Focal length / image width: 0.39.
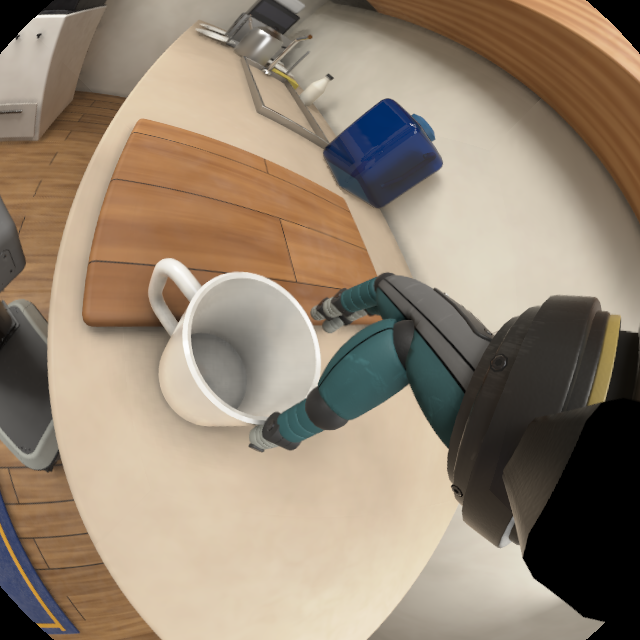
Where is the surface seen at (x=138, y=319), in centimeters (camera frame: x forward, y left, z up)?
(15.2, 13.5, 0.0)

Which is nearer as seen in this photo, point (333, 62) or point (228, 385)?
point (228, 385)

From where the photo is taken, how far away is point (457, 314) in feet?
0.227

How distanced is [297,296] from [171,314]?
147 mm

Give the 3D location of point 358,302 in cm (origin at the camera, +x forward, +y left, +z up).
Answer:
(13.5, -2.1, 1.0)

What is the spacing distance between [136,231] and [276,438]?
0.202 metres

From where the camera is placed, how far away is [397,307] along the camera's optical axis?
88 millimetres

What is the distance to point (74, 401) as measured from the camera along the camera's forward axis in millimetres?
107

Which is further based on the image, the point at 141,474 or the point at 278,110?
the point at 278,110

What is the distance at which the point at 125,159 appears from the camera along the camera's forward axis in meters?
0.171

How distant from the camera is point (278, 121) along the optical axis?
0.503m

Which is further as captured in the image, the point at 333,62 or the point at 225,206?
the point at 333,62

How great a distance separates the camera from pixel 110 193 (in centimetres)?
15.4

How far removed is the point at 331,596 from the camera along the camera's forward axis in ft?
0.505

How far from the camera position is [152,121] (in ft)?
0.685

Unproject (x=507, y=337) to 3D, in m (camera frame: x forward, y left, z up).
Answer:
(0.042, -0.039, -0.004)

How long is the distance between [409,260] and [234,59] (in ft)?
3.532

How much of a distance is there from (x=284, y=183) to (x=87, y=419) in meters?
0.397

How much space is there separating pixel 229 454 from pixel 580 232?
0.790m

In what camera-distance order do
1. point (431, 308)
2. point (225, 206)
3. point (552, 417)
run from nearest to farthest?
point (552, 417)
point (431, 308)
point (225, 206)

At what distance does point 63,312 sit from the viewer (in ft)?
0.386

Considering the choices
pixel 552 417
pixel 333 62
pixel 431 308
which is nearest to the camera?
pixel 552 417

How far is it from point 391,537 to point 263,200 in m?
0.501
